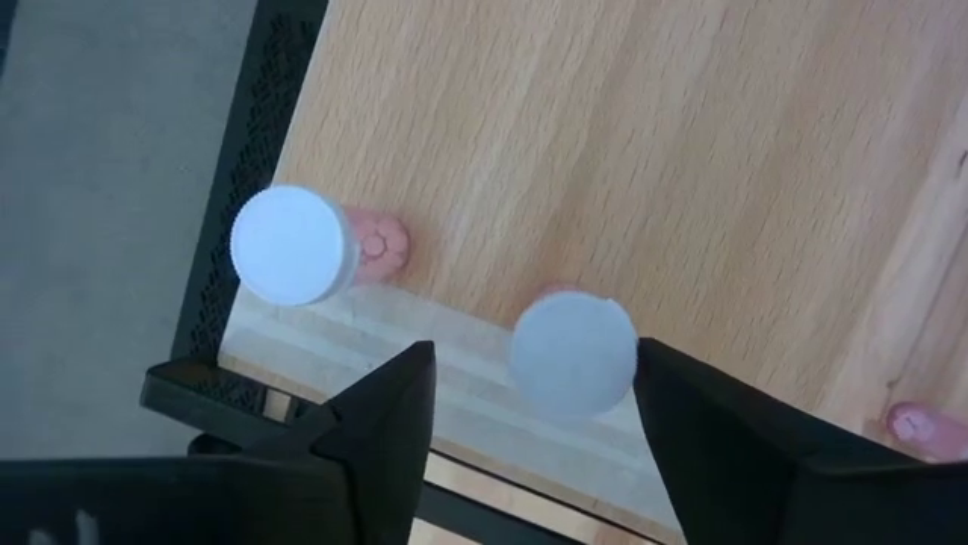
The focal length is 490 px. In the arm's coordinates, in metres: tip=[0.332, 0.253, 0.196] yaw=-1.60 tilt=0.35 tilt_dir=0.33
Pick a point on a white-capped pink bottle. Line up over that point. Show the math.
White-capped pink bottle: at (573, 351)
Spot straight below the gripper: (534, 362)
Offset right in the picture ≈ 0.009 m
Offset up in the picture ≈ 0.004 m
Picture right, in the arm's axes = (cos(yaw), sin(yaw)) = (cos(-1.60), sin(-1.60)) = (-0.029, -1.000)
Picture up, in the arm's axes = (-sin(yaw), cos(yaw)) = (1.000, -0.029)
Move = offset right · picture right + offset up · picture up = 0.009 · (-0.029, -1.000) + 0.004 · (1.000, -0.029) = (0.004, -0.009) m
Goal = tip + move = (0.332, 0.253) + (0.004, -0.009) = (0.336, 0.244) m
Length of the move = √(0.004² + (-0.009)²) = 0.010 m
Already lined up (within 0.02 m)? 0.010 < 0.02, so yes
